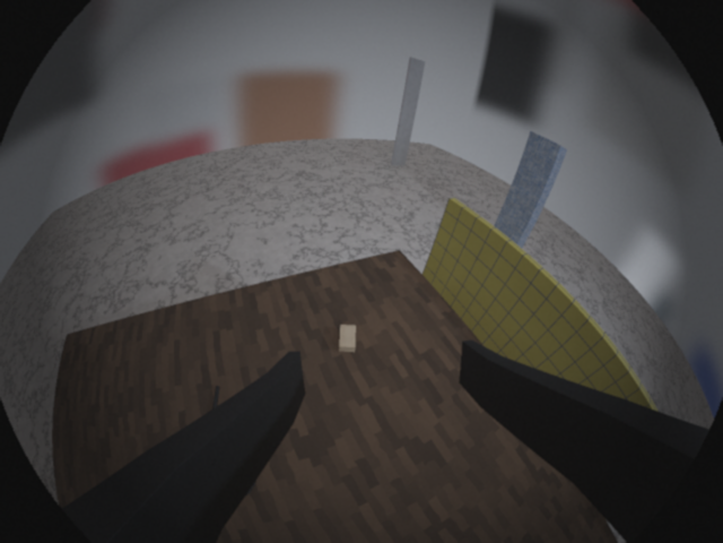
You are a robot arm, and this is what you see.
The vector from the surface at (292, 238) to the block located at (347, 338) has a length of 1.346m.
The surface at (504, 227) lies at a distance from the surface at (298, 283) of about 1.640m.
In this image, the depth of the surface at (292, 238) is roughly 1.565m.
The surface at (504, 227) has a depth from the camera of 1.523m.
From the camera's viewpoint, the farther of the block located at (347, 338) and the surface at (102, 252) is the surface at (102, 252).
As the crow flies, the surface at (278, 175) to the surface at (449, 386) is 2.667m.
